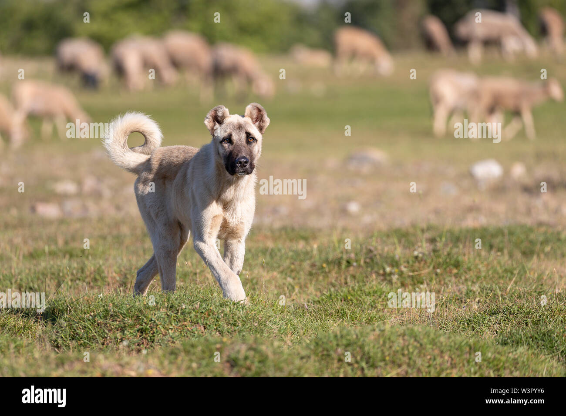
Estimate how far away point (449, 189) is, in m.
13.211
